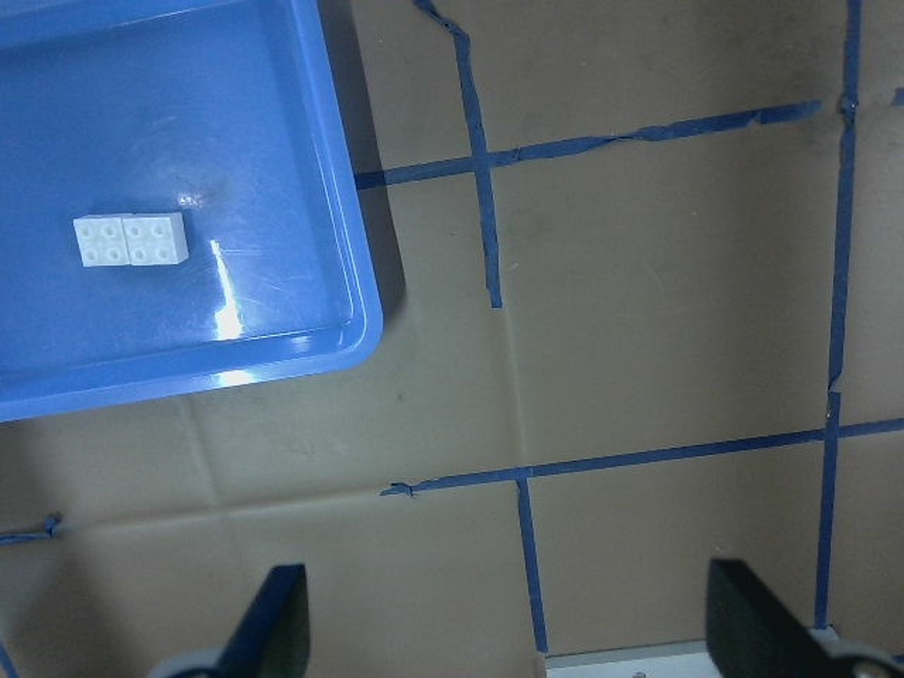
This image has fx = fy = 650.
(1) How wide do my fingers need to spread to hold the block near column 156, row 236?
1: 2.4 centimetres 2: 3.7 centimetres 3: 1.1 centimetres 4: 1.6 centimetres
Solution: 2
